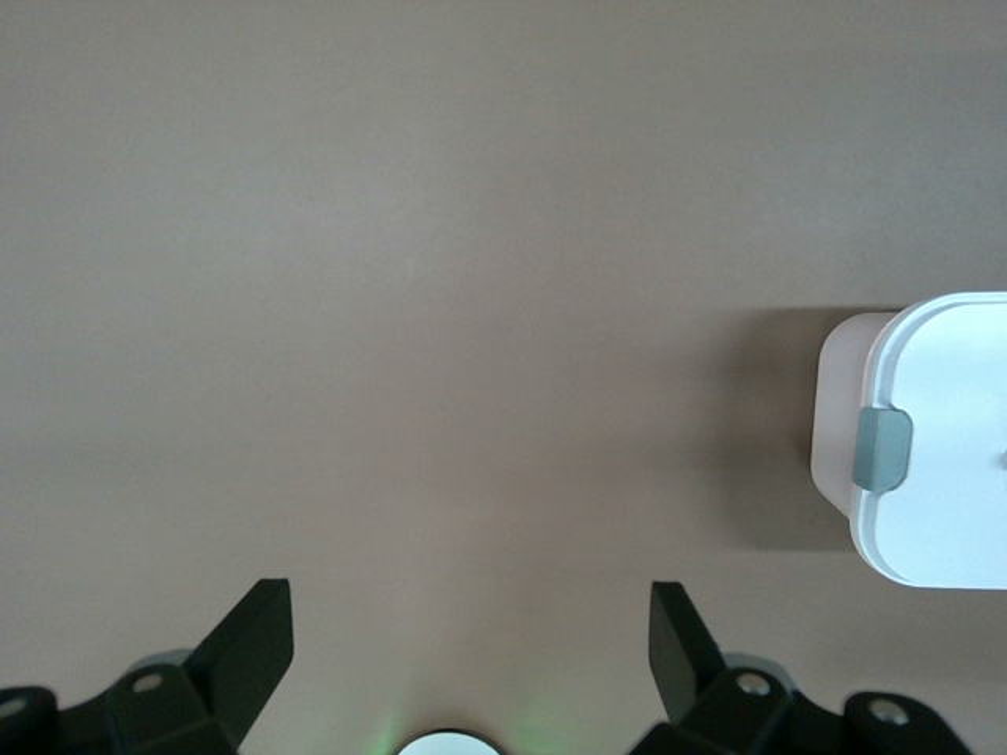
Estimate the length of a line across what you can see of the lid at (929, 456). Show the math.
Physical size ≈ 22.5 cm
Edges: (929, 301), (929, 585)
Apparent size = 585 - 301 = 284 px
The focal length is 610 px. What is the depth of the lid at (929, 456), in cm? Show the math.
Depth = focal length × physical size / apparent size = 610 × 22.5 / 284 = 48.3 cm
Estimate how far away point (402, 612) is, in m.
0.66
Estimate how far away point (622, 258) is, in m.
0.59
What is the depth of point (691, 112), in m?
0.57
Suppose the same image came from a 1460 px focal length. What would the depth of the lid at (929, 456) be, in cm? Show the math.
Depth = focal length × physical size / apparent size = 1460 × 22.5 / 284 = 115.7 cm
